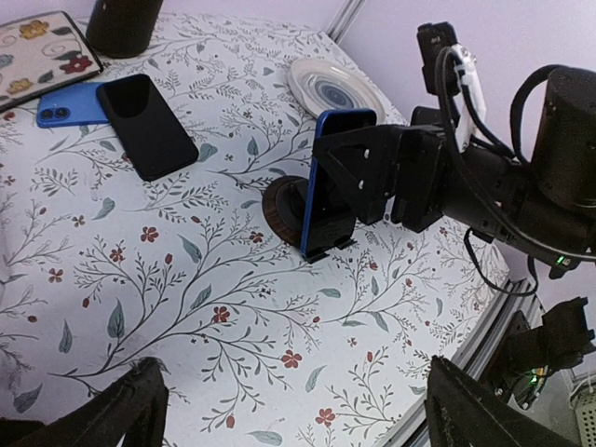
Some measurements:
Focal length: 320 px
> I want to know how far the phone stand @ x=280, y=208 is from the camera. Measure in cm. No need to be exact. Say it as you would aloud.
thirty-three centimetres
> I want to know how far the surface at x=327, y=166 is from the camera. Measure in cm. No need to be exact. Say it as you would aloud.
twenty-three centimetres
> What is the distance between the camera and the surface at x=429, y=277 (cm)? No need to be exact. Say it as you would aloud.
forty centimetres
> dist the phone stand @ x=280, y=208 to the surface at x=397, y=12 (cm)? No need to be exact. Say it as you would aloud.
fifty-eight centimetres
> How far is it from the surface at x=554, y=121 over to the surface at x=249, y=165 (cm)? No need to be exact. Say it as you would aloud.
thirty centimetres
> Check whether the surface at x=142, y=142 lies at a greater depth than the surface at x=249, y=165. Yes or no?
no
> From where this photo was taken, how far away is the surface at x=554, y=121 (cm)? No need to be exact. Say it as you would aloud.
eleven centimetres
